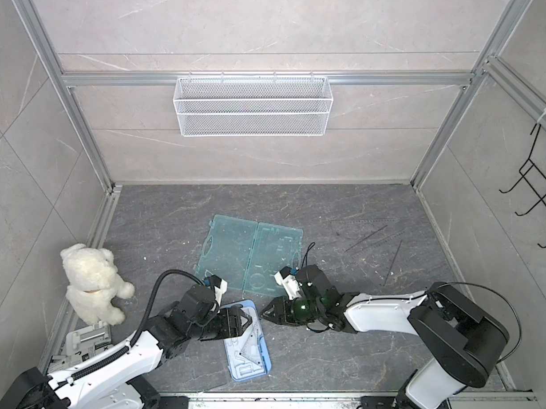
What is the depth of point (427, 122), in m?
1.065
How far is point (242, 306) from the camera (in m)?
0.910
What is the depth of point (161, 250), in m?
1.044
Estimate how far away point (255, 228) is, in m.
1.087
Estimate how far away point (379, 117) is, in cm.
105.6
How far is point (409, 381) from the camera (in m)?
0.642
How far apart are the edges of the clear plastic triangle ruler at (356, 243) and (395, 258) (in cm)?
12.6
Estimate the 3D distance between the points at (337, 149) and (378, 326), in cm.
70.9
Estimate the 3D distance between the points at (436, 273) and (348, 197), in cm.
37.4
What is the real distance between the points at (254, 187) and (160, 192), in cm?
35.4
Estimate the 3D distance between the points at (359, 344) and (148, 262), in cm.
66.0
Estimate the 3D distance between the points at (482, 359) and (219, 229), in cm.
77.5
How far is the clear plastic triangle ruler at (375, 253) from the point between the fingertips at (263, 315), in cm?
43.1
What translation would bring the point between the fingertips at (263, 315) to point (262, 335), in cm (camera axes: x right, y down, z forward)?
-0.4, 4.8, -1.7
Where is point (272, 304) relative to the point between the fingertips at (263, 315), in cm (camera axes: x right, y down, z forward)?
1.9, -4.3, -4.4
